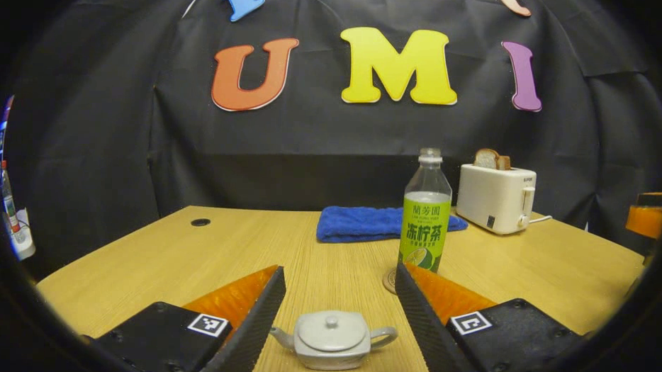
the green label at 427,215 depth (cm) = 23.0
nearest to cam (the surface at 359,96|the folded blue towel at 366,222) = folded blue towel at 366,222
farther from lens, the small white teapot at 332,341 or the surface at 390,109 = surface at 390,109
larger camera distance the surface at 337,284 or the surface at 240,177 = surface at 240,177
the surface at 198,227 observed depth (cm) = 47.3
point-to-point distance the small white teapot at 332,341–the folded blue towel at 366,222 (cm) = 35.2
